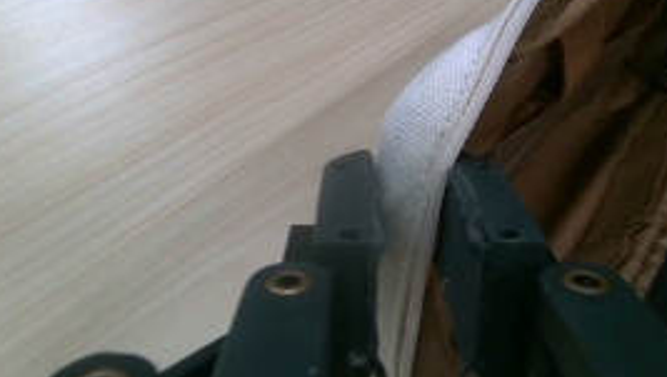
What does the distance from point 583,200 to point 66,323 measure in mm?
176

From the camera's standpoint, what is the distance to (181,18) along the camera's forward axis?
265mm

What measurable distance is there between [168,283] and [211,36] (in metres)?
0.129

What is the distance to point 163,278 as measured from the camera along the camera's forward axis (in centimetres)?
18.5

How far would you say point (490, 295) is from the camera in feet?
0.253

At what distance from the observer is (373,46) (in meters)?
0.270

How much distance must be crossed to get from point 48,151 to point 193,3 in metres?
0.108

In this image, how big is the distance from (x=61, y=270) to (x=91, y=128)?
63 mm

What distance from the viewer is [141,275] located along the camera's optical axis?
0.184m

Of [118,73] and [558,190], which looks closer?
[558,190]

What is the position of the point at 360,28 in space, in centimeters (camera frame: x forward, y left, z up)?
(27.7, -1.5, 8.3)

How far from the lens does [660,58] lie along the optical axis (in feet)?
0.654

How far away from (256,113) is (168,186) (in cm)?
5.0

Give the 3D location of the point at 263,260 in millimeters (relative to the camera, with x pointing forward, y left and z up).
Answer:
(192, 24, -25)

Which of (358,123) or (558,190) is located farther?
(358,123)

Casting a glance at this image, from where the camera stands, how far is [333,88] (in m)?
0.248

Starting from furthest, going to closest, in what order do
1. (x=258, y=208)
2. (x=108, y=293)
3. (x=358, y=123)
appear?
(x=358, y=123) → (x=258, y=208) → (x=108, y=293)

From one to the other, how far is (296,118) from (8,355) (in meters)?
0.132

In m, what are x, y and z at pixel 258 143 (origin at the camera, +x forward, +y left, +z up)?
(0.224, 0.030, 0.019)

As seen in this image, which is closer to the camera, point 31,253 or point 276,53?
point 31,253

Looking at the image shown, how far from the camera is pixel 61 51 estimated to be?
0.795ft

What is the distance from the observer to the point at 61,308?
0.573ft

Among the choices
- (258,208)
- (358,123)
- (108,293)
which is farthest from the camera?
(358,123)
